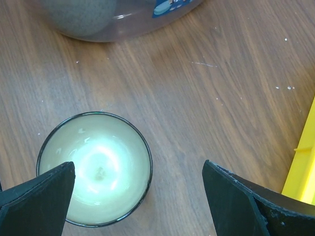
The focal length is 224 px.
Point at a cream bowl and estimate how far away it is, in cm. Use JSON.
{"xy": [94, 168], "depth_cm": 30.6}
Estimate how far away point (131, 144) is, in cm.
28.5
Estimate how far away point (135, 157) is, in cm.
28.9
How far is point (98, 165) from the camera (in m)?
0.306
